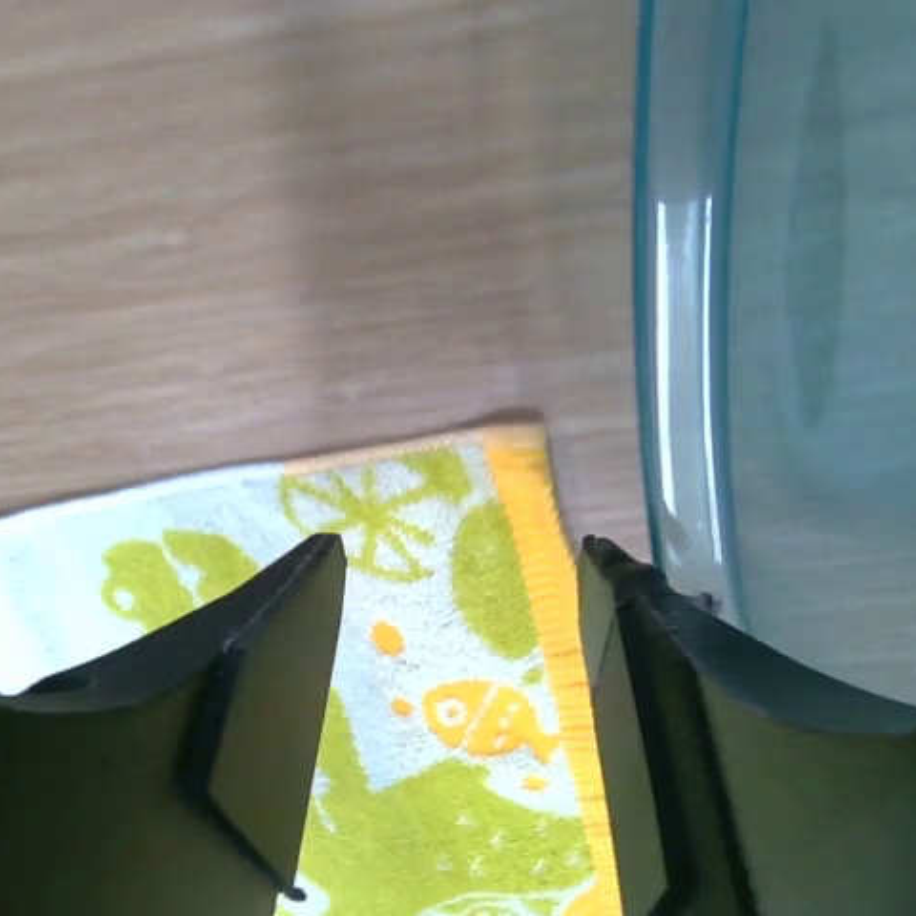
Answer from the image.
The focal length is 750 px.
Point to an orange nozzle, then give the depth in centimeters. not in this picture
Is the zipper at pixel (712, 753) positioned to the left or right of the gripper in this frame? not in the image
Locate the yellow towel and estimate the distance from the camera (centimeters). (399, 506), 22.0cm
